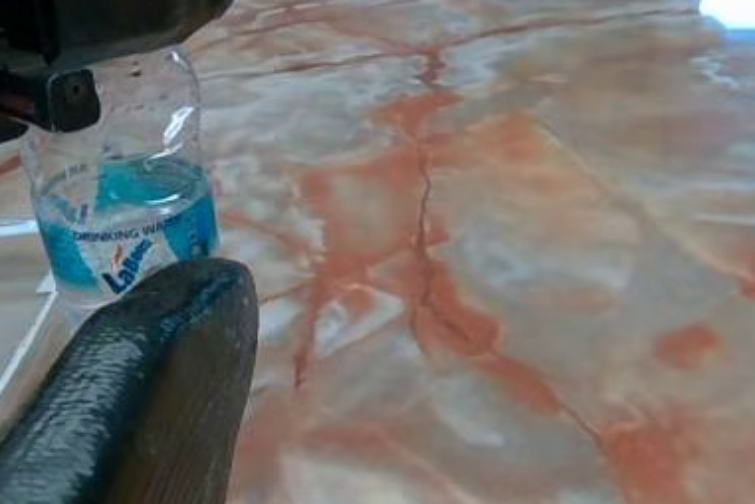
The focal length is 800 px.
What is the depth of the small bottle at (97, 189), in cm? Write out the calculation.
Actual size ≈ 5.0 cm
Opposite edges: (32, 206), (205, 163)
Apparent size = √((205 − 32)² + (206 − 163)²) = 178 px
Distance from the camera = focal length × actual size ÷ apparent size = 800 × 5.0 ÷ 178 = 22.5 cm
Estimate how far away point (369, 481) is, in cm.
22.2
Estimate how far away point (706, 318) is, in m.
0.272
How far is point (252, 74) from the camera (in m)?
0.570
